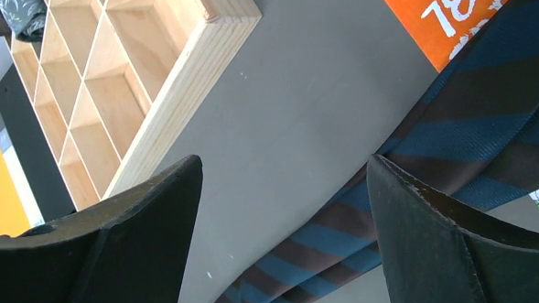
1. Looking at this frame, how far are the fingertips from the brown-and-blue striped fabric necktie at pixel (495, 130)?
88 mm
